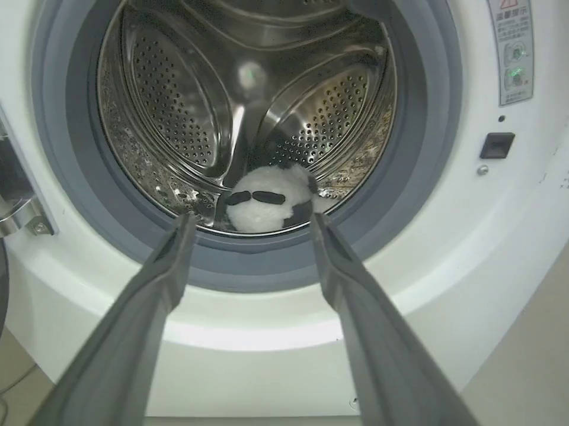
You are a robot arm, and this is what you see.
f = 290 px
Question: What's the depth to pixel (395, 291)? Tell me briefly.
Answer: About 33.4 cm from the camera.

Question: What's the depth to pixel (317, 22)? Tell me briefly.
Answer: About 50.0 cm from the camera.

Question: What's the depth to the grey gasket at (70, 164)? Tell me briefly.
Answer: About 23.0 cm from the camera.

